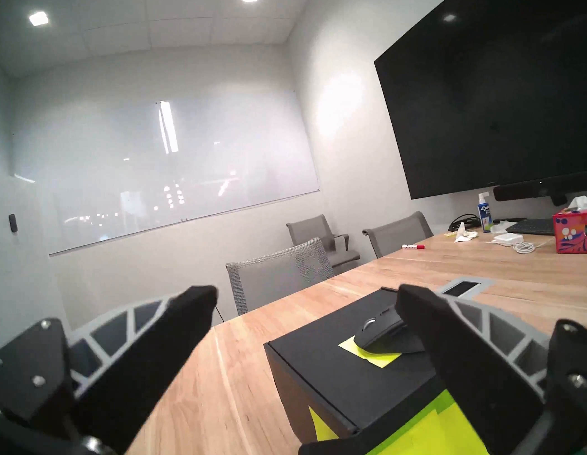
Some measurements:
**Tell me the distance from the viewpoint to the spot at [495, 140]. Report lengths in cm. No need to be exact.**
roughly 110 centimetres

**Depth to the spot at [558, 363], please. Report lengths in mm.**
roughly 41 millimetres

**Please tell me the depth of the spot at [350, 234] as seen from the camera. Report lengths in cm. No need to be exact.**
roughly 272 centimetres

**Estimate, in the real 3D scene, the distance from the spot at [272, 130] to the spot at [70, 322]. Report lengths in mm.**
roughly 2701 millimetres

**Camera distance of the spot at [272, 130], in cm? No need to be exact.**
roughly 289 centimetres

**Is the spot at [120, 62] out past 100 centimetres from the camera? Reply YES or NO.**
YES

